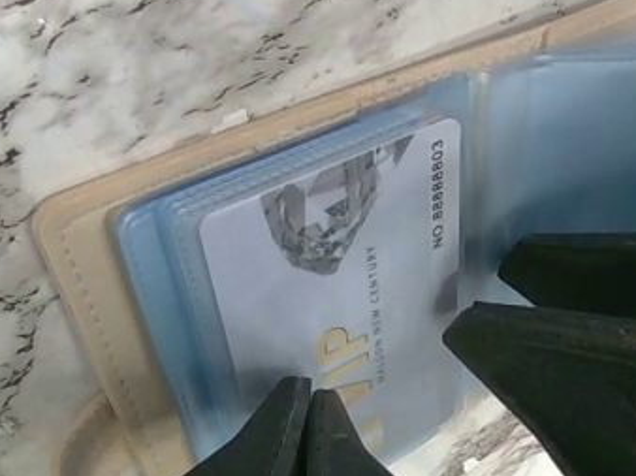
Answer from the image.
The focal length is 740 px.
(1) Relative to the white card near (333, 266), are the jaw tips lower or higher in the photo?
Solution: lower
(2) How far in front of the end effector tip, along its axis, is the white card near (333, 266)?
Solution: approximately 0.7 inches
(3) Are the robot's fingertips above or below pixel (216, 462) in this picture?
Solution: above
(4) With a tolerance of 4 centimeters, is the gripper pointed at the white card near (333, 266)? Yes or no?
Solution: yes
